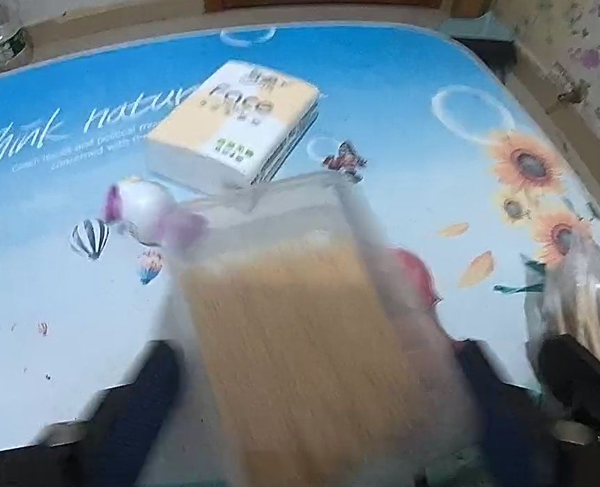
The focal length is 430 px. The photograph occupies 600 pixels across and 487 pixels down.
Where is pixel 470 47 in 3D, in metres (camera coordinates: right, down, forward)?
(0.519, -0.603, 1.143)

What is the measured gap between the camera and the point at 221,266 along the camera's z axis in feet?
0.46

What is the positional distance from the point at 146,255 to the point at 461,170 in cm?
13.8

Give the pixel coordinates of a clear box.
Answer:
(310, 352)

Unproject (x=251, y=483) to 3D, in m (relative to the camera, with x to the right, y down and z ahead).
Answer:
(-0.014, 0.066, 0.104)

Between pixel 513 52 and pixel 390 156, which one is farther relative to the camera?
pixel 513 52

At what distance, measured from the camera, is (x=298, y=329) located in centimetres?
12.8

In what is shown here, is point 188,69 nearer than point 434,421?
No

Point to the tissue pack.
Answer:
(234,122)

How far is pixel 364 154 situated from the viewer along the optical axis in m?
0.18

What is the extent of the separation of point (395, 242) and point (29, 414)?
0.466ft

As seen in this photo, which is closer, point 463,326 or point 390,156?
point 463,326

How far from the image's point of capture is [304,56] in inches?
8.94

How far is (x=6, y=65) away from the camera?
3.452ft

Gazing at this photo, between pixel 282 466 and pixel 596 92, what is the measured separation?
1.27 m

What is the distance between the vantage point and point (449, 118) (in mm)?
204

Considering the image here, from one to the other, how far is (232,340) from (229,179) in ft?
0.19

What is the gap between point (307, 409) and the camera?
0.11 meters

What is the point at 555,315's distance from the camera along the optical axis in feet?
0.40
